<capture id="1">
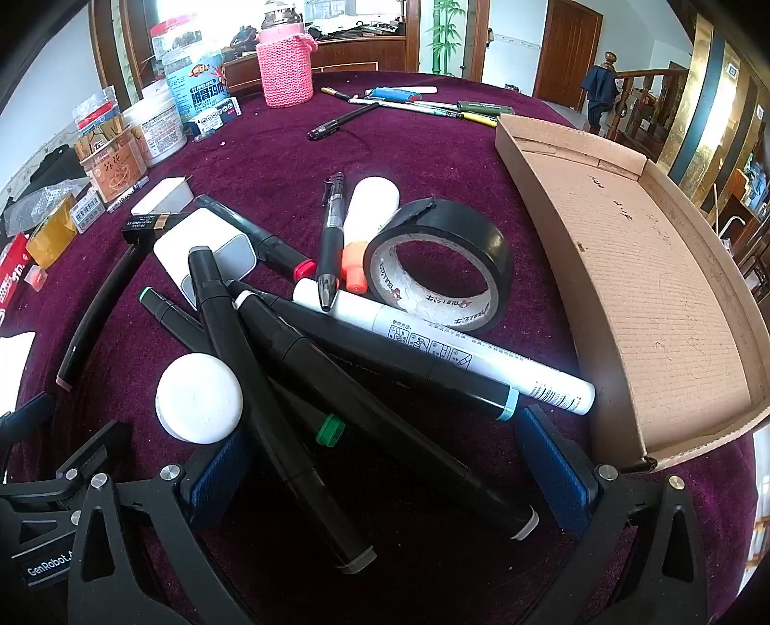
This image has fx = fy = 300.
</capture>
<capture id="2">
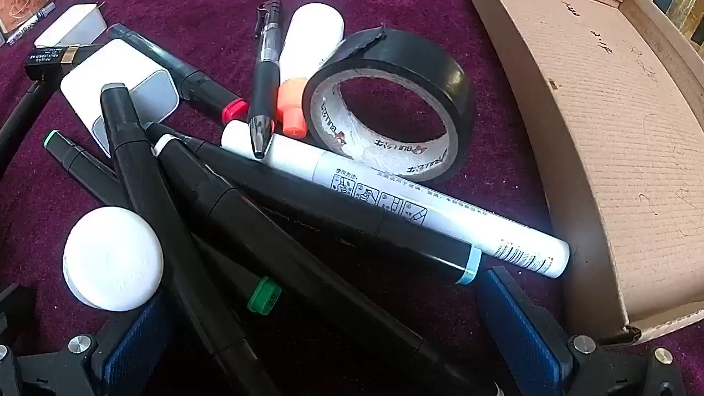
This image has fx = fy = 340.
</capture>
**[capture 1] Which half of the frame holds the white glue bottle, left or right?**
Right

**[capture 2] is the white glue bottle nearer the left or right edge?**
Right

